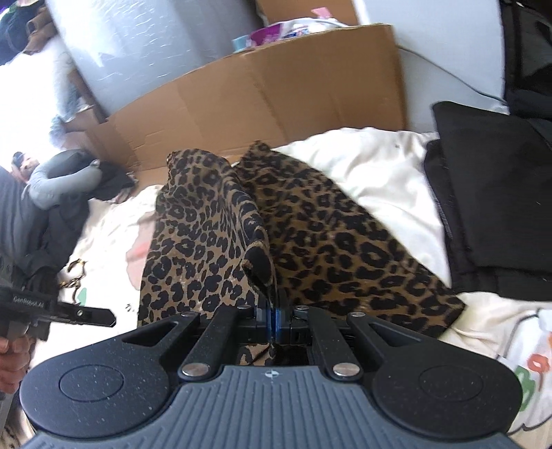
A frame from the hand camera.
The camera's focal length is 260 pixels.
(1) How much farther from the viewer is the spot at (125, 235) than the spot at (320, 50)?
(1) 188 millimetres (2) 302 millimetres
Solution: (1) 188 millimetres
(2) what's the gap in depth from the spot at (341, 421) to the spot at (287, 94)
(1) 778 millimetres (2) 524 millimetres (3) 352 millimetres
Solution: (3) 352 millimetres
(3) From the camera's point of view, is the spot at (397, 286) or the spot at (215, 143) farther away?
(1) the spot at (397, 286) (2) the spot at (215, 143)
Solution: (2) the spot at (215, 143)
